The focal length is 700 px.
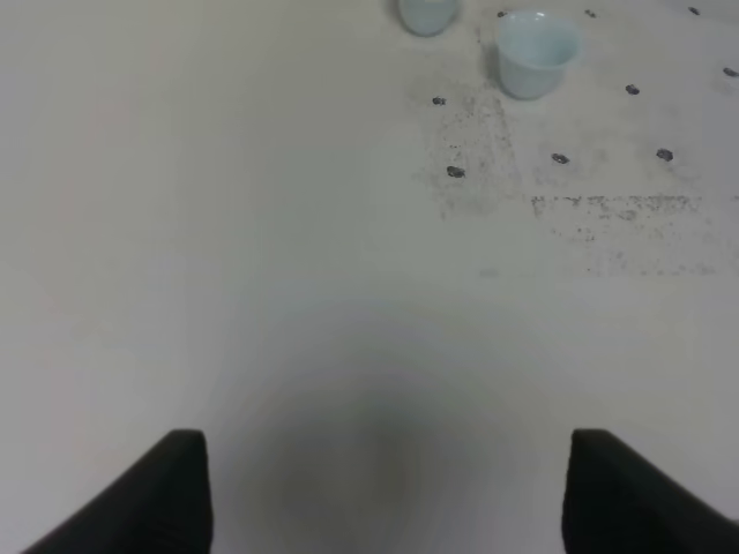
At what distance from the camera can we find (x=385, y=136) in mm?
454

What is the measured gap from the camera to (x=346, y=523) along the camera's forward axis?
0.315 meters

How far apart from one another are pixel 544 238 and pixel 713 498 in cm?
16.4

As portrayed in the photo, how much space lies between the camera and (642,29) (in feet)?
1.744

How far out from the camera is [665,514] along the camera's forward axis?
3.55 inches

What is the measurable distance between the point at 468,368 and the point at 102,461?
18.2cm

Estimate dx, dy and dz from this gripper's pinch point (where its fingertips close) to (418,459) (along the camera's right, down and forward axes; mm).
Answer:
(17, 55, 210)

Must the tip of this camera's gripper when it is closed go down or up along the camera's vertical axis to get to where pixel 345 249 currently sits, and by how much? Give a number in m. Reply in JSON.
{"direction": "up", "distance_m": 0.048}

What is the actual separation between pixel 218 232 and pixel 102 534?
0.327m

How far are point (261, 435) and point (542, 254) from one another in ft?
0.628

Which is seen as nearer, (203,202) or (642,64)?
(203,202)

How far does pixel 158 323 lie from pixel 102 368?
0.035m

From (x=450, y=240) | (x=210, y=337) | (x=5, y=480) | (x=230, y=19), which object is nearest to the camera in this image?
(x=5, y=480)

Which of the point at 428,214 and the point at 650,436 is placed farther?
the point at 428,214

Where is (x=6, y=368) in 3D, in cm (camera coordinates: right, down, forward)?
(-18.1, 4.3, 34.6)

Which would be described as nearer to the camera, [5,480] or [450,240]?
[5,480]

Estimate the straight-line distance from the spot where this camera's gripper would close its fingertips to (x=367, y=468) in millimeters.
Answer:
215

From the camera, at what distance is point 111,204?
16.03 inches

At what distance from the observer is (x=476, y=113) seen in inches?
18.55

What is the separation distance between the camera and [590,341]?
14.91 inches

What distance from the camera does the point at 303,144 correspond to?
444mm

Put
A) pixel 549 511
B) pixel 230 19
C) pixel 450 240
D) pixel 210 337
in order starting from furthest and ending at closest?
1. pixel 230 19
2. pixel 450 240
3. pixel 210 337
4. pixel 549 511

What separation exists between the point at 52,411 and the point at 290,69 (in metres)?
0.269

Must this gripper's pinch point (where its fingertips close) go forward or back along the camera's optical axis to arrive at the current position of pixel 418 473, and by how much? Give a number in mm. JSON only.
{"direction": "forward", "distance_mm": 207}

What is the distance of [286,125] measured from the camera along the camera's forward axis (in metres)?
0.452

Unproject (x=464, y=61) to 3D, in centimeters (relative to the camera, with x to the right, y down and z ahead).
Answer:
(6.3, -15.5, 49.8)

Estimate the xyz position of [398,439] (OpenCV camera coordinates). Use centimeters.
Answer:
(1.1, 7.6, 33.9)
